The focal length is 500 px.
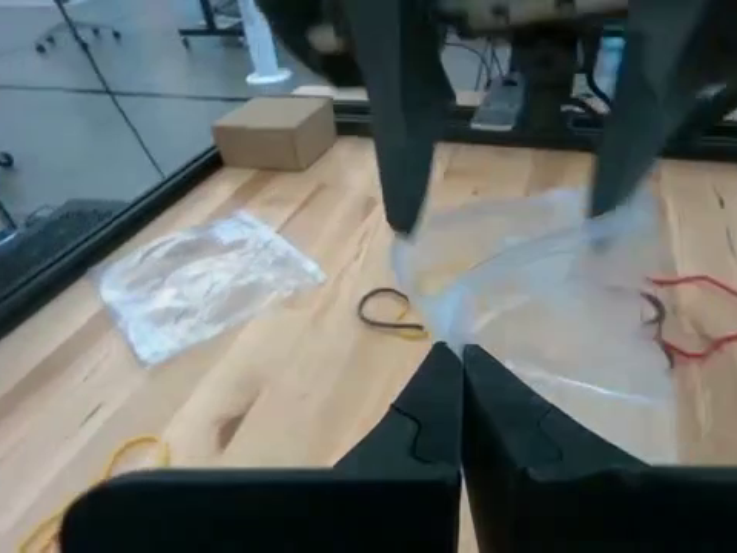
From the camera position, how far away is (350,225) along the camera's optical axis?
0.483 meters

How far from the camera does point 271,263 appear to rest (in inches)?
17.53

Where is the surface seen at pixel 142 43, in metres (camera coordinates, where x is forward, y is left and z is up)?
(4.629, 2.018, 2.084)

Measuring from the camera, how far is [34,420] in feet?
1.110

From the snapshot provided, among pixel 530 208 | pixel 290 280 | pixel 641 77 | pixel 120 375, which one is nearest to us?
pixel 641 77

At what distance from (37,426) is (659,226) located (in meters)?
0.501

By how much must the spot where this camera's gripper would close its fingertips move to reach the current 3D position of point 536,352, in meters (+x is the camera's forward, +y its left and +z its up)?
(0.220, -0.094, -0.031)

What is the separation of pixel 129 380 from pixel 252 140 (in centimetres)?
32.2

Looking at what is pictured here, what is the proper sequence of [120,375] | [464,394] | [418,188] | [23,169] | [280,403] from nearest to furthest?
1. [464,394]
2. [418,188]
3. [280,403]
4. [120,375]
5. [23,169]

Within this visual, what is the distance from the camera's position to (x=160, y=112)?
3.220 meters

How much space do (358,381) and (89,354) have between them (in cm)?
20.5

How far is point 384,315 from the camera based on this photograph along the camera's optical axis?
0.376 metres

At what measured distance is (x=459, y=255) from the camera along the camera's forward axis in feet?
1.394

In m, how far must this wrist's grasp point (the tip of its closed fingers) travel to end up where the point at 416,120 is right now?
0.077

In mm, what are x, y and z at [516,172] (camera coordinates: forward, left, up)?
(530, -161, 113)

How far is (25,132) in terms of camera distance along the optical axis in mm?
3175

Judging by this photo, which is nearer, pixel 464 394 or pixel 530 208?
pixel 464 394

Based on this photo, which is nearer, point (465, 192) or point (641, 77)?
point (641, 77)

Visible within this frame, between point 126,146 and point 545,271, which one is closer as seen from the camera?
point 545,271

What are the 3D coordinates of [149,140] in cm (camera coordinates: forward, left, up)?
(289.0, 121.7, 76.0)

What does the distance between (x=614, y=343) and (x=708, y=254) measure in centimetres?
14.4

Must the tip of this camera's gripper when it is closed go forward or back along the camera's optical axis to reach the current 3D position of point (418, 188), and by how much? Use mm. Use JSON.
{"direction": "forward", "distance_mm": 36}

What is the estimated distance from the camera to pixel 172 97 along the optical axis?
345.5cm

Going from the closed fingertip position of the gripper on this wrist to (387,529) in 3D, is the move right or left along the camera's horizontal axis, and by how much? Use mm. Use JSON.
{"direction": "left", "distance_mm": 18}

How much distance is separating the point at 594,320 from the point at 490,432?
31.2 cm

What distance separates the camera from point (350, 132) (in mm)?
652

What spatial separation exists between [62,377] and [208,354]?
0.332 feet
